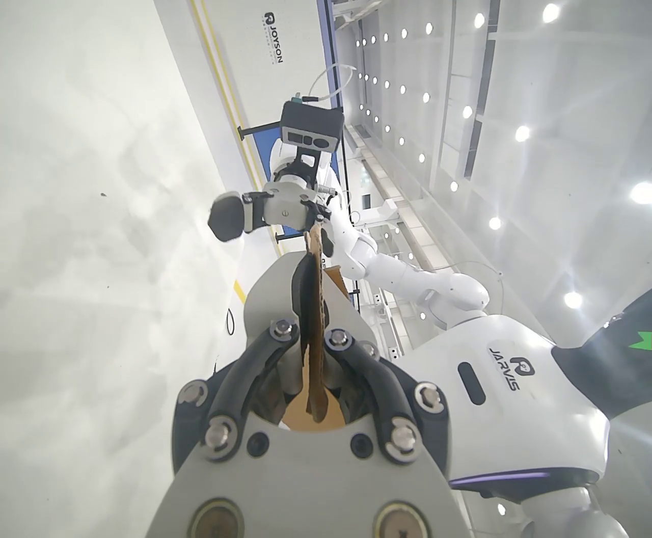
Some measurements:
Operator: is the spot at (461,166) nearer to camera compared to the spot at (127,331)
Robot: No.
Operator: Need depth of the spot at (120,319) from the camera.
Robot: 10.7 inches, roughly.
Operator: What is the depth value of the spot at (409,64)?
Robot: Approximately 206.3 inches.
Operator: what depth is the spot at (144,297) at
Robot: It's roughly 12.3 inches from the lens.
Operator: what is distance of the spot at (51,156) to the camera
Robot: The spot at (51,156) sits about 8.3 inches away.
